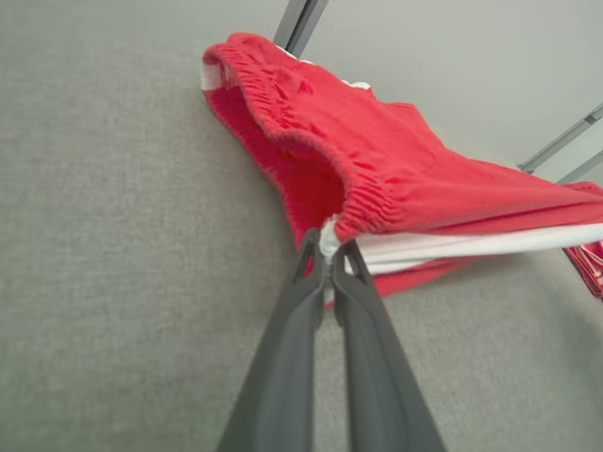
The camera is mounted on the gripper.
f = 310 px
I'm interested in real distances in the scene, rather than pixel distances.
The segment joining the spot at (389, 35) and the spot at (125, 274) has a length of 66.4 cm.
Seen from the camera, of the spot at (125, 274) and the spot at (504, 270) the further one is the spot at (504, 270).
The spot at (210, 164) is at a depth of 18.7 cm.
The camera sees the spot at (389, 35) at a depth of 59.5 cm.
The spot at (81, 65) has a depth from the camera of 19.5 cm.
